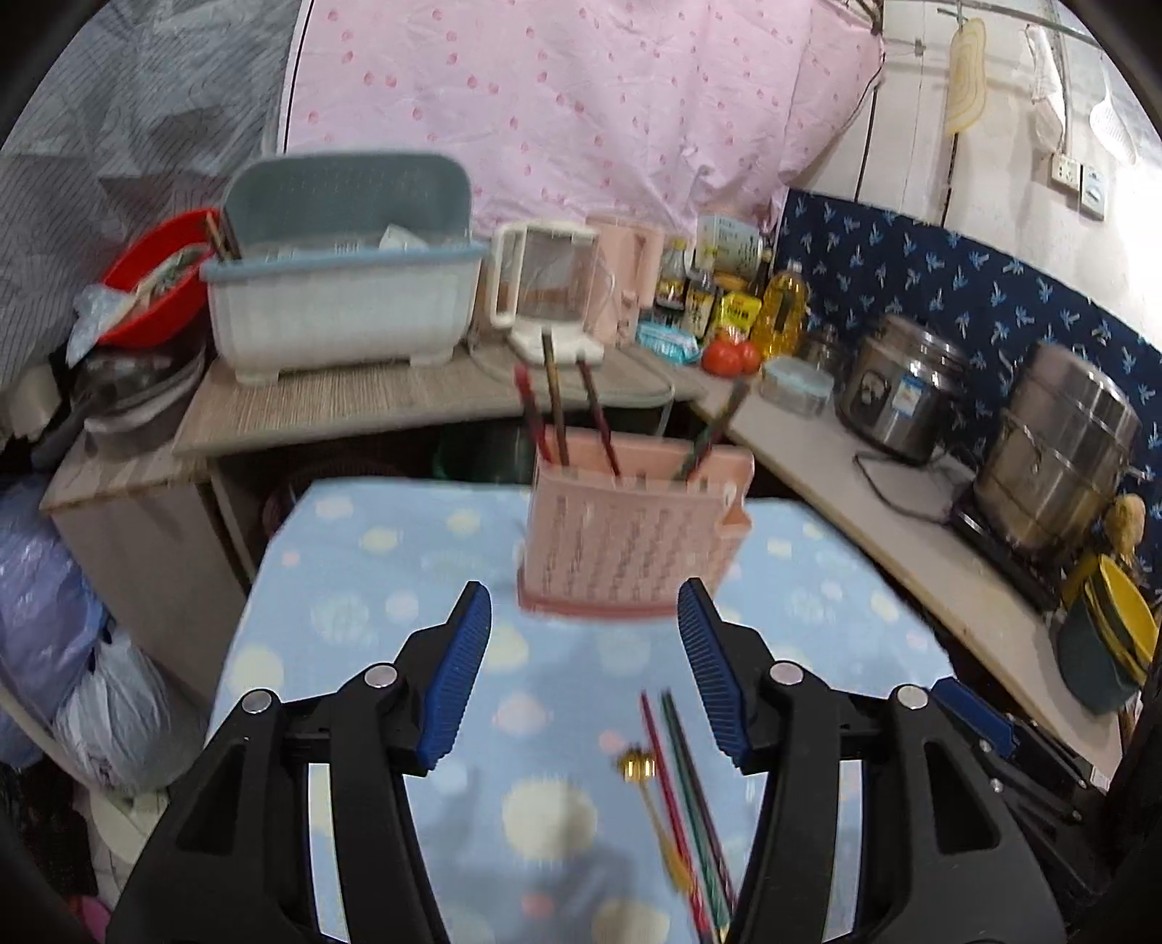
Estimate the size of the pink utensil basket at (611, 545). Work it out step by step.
True size ~ 15.6 cm
Opposite edges: (627, 617), (646, 436)
Apparent size = sqrt((646 - 627)**2 + (617 - 436)**2) = 182 px
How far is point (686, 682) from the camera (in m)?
0.330
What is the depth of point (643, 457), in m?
0.360
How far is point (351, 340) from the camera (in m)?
0.516
